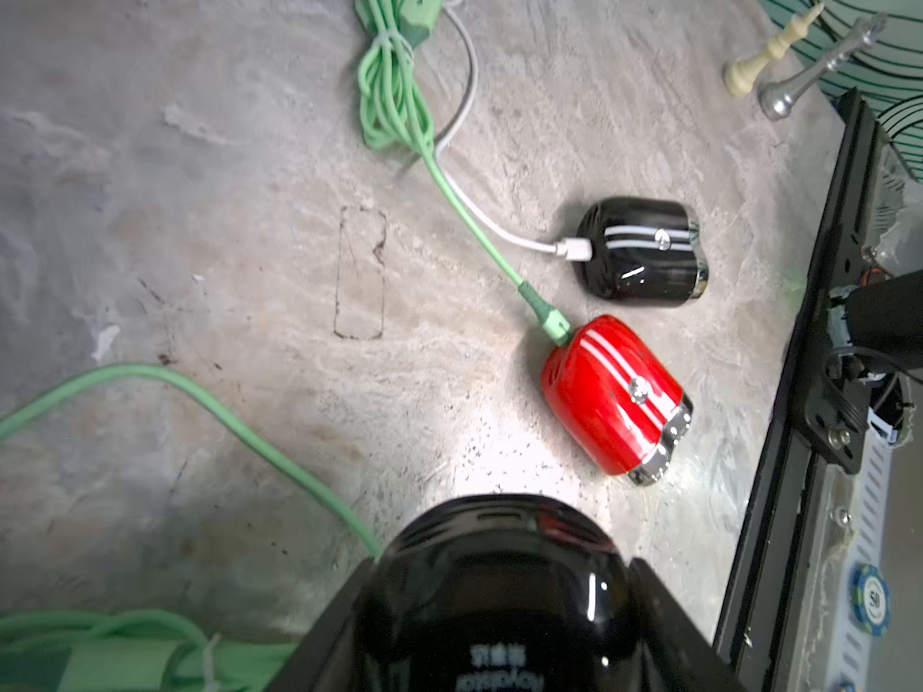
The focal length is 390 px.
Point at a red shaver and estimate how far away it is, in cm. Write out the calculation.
Position in the image: (611, 394)
Edge pixels: (567, 343), (669, 461)
Size in pixels = sqrt((669 - 567)^2 + (461 - 343)^2) = 156 px
Real size: about 6.6 cm
Depth = focal length * real size / size in pixels = 390 * 6.6 / 156 = 16.5 cm
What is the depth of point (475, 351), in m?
0.176
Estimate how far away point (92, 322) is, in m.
0.123
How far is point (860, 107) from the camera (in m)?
0.420
